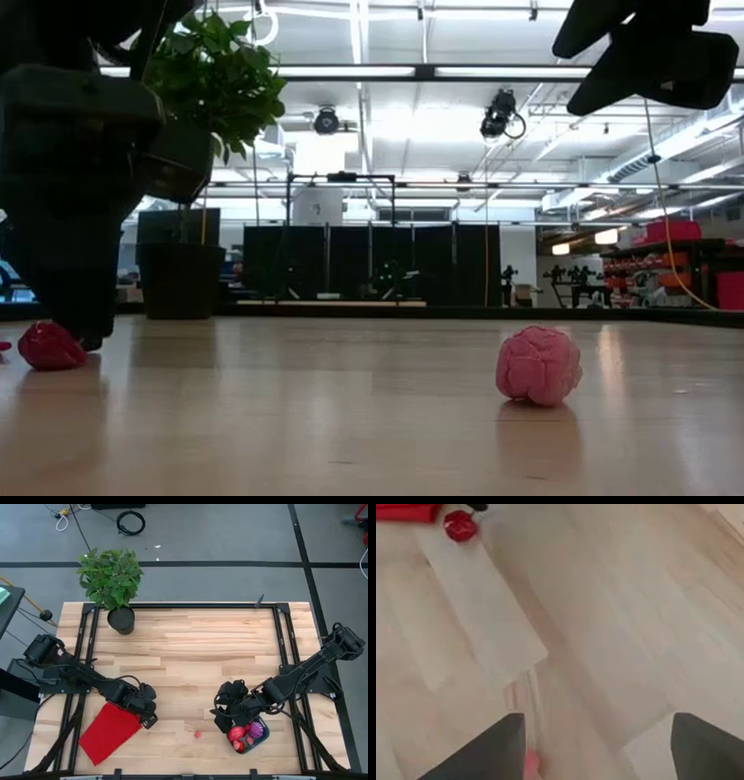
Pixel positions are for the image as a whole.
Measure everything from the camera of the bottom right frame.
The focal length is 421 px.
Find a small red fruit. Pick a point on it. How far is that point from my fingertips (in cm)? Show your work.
Where the fingertips would meet: at (605, 726), depth ≈ 10.9 cm
Small red fruit: at (461, 526), depth ≈ 33.4 cm
Ahead = object depth - fingertip depth = 33.4 - 10.9 = 22.5 cm
Right of the fingertips ≈ -9.3 cm
Down from the fingertips ≈ -12.1 cm
Straight-line distance = sqrt(ahead^2 + right^2 + down^2) = sqrt(22.5^2 + (-9.3)^2 + (-12.1)^2) = 27.2 cm
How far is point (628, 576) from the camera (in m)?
0.281
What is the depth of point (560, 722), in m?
0.269
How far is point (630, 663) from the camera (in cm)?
26.3
